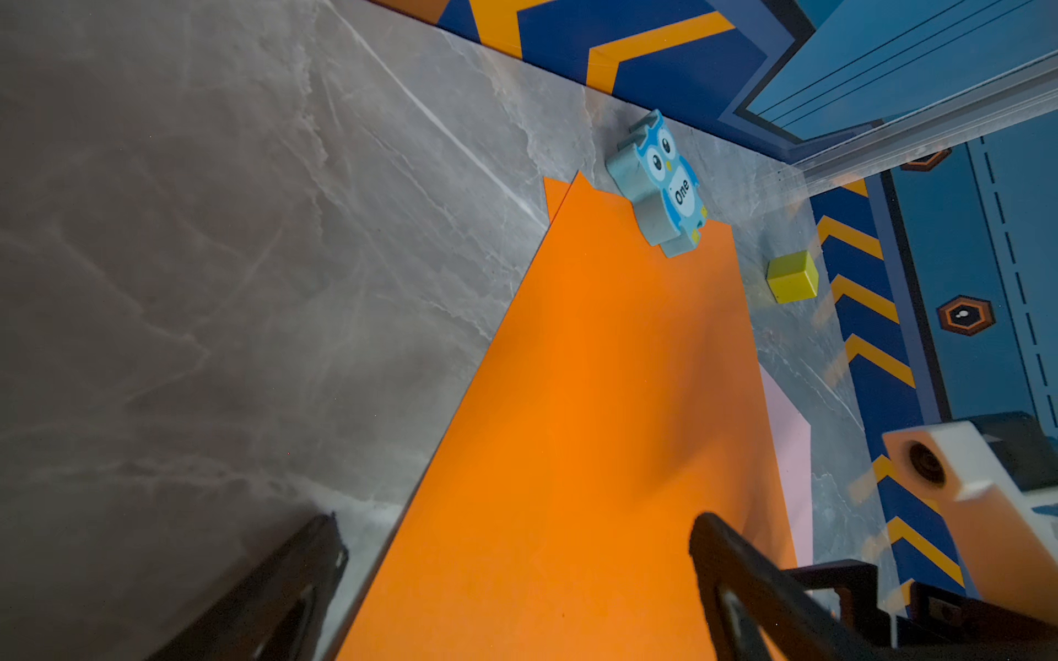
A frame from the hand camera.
Query: Can u tell how long the blue owl toy is
Result: 72 millimeters
Query: How far does the camera sit from the orange sheet near (608,434)?
Result: 172 millimeters
Query: Please compare the blue owl toy and the pink paper and say which is nearer to the camera.
Result: The blue owl toy
